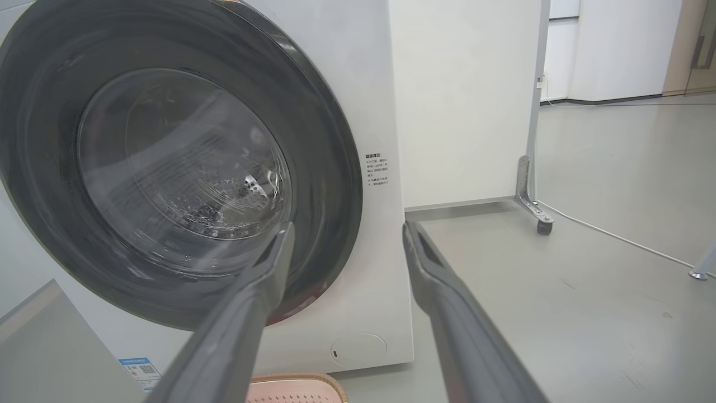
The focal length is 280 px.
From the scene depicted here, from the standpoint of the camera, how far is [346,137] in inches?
13.94

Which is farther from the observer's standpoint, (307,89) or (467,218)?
(467,218)

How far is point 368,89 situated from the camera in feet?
1.167

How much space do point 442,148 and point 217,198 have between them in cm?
81.9

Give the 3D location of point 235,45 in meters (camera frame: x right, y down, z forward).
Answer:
(-0.136, -0.197, 0.298)

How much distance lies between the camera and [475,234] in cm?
103.3

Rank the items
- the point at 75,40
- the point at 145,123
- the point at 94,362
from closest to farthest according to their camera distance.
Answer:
the point at 75,40, the point at 145,123, the point at 94,362

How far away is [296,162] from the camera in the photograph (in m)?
0.375

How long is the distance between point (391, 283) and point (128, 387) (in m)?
0.744

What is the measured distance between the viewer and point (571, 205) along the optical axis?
1.063 meters

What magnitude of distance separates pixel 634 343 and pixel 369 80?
72.5 cm

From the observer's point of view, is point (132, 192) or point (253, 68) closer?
point (253, 68)

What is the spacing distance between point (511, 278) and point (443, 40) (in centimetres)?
76.0

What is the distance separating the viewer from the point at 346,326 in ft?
1.723

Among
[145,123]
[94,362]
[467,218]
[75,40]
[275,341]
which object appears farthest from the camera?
[467,218]

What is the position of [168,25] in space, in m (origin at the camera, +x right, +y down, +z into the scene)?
(-0.202, -0.211, 0.282)

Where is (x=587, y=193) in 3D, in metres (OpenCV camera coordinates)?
(0.945, -0.123, 1.112)

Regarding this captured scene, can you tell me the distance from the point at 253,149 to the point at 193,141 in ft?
0.284

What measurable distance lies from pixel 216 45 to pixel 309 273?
32.0 centimetres

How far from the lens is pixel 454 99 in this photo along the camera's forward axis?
940 mm

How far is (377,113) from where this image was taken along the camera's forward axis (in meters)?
0.369

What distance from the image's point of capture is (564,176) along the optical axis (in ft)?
4.238

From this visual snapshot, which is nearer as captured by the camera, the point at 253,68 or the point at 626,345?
the point at 253,68
